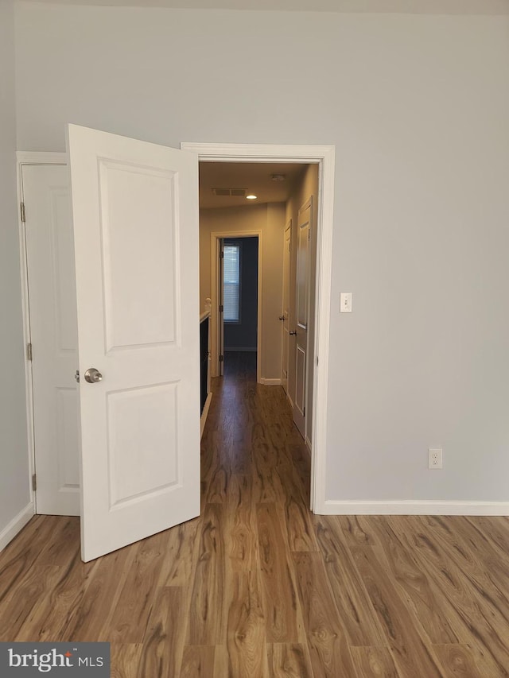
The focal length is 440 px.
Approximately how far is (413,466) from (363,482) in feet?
1.04

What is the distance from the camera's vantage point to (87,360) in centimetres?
206

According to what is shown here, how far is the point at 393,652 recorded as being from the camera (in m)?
1.64

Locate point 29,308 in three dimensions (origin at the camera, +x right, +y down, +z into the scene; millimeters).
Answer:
(-1263, -174, 2467)

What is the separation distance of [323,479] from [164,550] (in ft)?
3.23

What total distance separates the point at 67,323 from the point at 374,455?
195 cm

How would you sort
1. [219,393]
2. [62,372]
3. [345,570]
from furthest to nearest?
[219,393] > [62,372] > [345,570]

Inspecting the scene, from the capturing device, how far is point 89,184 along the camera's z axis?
201 cm

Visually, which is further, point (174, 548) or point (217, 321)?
point (217, 321)

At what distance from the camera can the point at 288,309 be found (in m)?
5.60

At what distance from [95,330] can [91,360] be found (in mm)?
144

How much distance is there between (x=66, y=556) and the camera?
2193 mm

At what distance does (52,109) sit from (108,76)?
35 cm

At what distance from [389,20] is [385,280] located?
140cm

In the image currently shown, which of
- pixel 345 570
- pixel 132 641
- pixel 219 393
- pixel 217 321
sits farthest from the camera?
pixel 217 321

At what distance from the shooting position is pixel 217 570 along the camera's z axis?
210 cm

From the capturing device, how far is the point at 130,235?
2.17 metres

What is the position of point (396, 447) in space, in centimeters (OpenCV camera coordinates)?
(86, 65, 265)

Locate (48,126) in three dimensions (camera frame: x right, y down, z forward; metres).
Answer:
(-1.11, -1.15, 2.37)

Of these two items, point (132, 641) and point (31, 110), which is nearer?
point (132, 641)

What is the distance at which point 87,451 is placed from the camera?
211 centimetres

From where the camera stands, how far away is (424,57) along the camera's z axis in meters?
2.42
